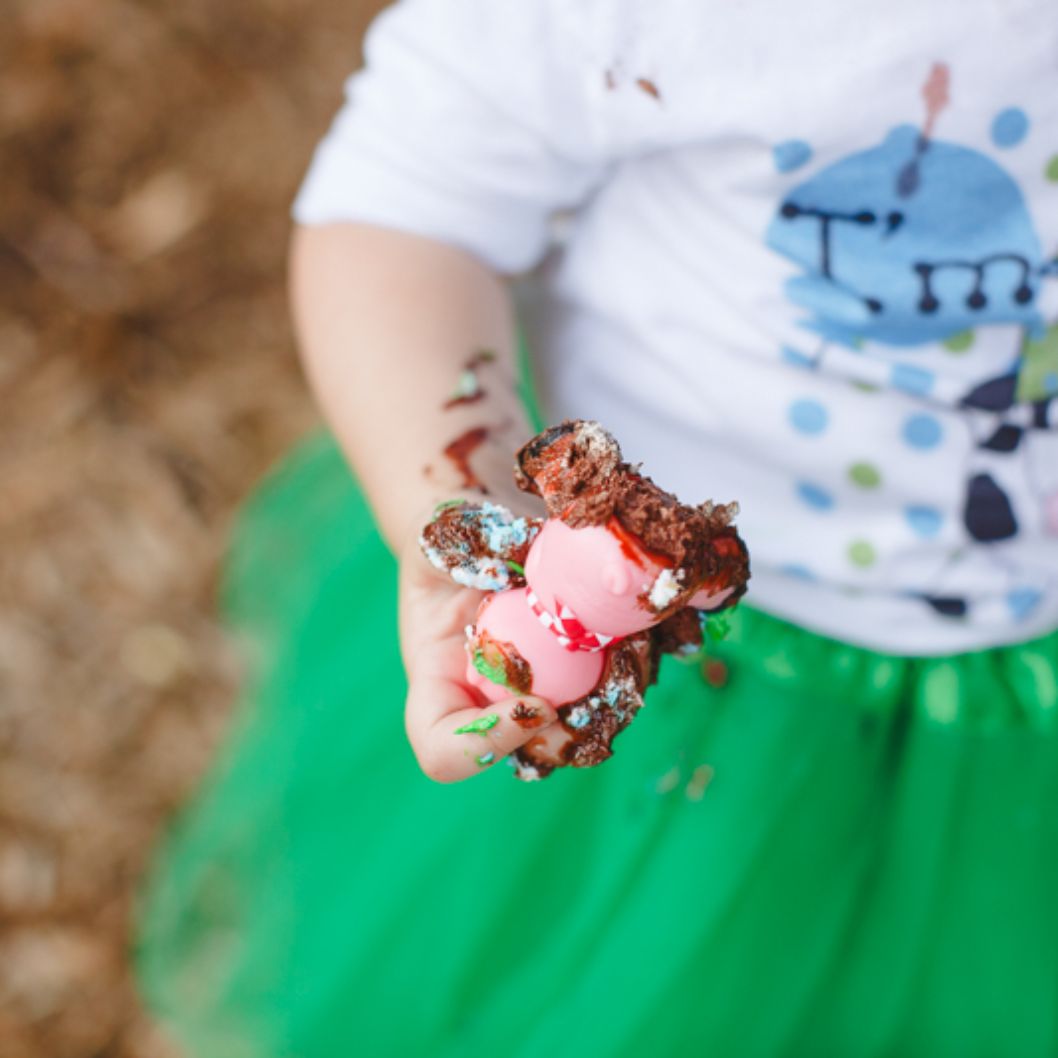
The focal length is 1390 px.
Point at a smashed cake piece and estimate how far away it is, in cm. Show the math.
Pixel: (586, 588)
Endpoints: (530, 779), (618, 445)
Size in pixels = sqrt((618 - 530)^2 + (779 - 445)^2) = 345 px
Physical size ≈ 7.5 cm
Depth = focal length * physical size / size in pixels = 1390 * 7.5 / 345 = 30.2 cm
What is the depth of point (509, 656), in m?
0.306
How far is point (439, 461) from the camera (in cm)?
39.2
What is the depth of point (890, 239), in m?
0.413
